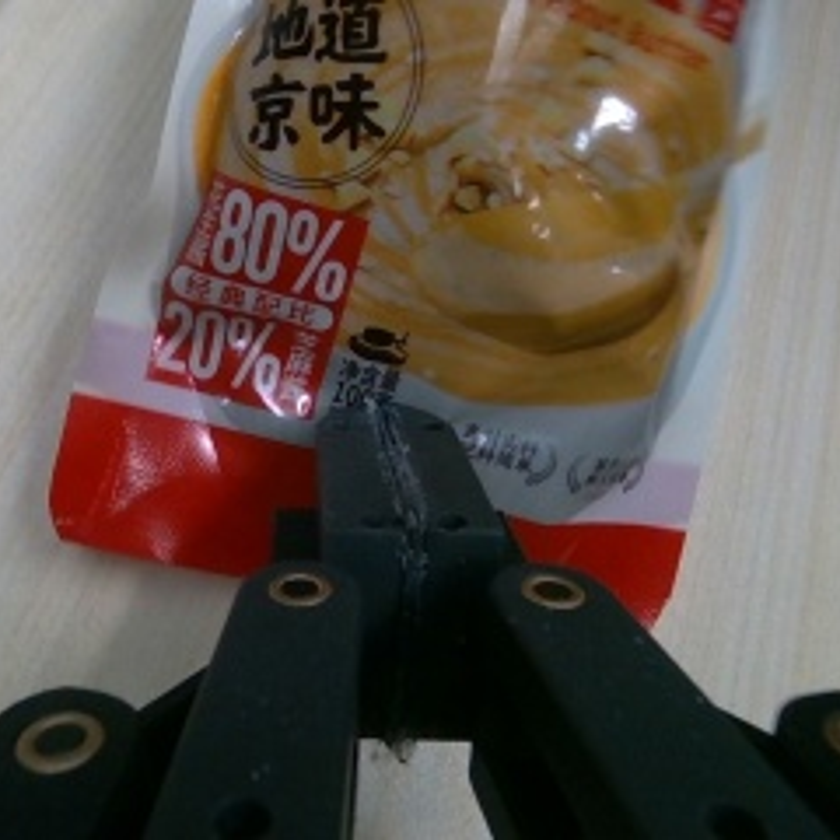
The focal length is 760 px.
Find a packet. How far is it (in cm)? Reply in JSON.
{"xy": [428, 236], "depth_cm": 10.9}
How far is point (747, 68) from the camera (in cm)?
11.2
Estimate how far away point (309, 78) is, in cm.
11.0
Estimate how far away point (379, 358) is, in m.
0.105
